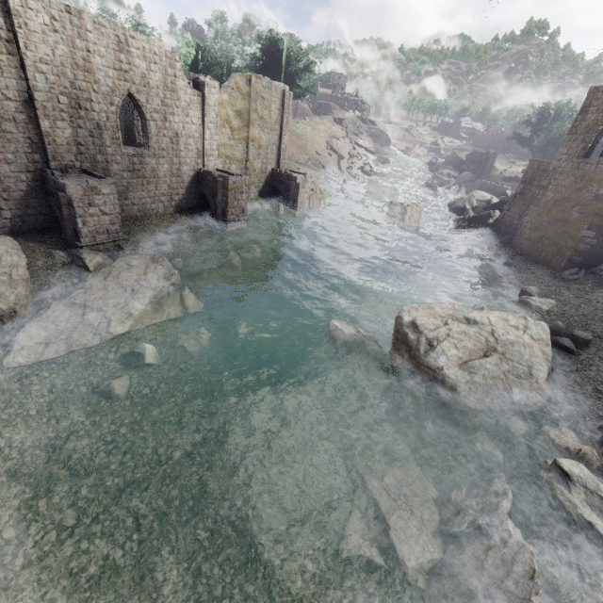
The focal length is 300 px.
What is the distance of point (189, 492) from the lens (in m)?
8.54

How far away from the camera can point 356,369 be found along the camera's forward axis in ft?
44.7

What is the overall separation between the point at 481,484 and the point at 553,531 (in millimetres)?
1802

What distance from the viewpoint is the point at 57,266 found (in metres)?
14.3

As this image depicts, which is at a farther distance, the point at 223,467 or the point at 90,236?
the point at 90,236

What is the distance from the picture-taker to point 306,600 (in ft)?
22.7

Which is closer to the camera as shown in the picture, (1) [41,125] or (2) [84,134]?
(1) [41,125]

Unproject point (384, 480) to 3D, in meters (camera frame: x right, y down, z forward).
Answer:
(2.54, 5.46, 9.18)

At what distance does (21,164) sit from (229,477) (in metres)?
17.0

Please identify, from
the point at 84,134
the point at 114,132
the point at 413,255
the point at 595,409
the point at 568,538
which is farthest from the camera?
the point at 413,255

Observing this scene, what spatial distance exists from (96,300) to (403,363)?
519 inches

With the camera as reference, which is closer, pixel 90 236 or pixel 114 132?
pixel 90 236

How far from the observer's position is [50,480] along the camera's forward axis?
8.08 m

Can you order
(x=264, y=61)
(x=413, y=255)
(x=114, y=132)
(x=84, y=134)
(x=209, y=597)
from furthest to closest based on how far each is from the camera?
(x=264, y=61), (x=413, y=255), (x=114, y=132), (x=84, y=134), (x=209, y=597)

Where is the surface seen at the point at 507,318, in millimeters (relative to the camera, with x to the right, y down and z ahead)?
(8562, 725, 12539)

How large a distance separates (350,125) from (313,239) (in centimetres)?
5455

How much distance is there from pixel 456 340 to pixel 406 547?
715 cm

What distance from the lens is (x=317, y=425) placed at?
11062 mm

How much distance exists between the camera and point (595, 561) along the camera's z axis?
7.43 metres

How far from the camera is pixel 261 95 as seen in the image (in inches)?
992

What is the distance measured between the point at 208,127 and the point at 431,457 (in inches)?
944

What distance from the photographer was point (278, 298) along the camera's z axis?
17.5m

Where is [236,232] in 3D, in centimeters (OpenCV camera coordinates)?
(-501, -530, 2306)
